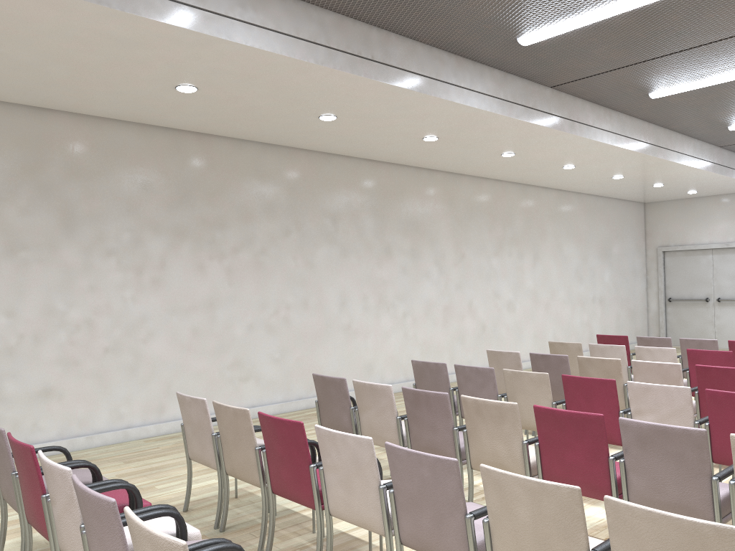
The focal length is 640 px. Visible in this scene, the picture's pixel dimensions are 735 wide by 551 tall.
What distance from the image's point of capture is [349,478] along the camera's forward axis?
326cm

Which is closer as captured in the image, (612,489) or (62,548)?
(62,548)

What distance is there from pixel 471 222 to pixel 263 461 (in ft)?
25.9

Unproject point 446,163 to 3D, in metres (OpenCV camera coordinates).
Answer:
(1.22, -1.75, 9.91)

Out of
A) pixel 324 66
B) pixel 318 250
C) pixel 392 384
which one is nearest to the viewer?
pixel 324 66

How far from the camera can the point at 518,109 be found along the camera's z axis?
24.0ft

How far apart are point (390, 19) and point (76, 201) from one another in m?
3.72

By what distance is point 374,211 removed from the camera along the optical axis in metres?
9.52

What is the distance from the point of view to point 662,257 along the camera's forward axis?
15.3 m

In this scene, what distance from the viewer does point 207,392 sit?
761cm

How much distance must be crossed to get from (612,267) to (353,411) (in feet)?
36.0

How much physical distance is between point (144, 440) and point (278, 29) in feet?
14.9

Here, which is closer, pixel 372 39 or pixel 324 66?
pixel 324 66

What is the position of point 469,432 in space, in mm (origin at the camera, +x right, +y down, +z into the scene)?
(682, 1046, 4242)

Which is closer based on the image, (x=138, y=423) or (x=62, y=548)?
(x=62, y=548)

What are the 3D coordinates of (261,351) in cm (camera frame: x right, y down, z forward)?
(-135, 96, 814)

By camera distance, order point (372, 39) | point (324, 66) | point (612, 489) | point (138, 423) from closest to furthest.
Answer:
point (612, 489)
point (324, 66)
point (372, 39)
point (138, 423)

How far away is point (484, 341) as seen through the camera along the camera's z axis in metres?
11.2

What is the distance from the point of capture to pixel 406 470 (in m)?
2.91

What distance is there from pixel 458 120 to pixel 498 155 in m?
2.20

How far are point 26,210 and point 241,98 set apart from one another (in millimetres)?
2422

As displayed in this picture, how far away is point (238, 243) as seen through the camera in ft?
26.1

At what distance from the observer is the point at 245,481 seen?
13.5ft
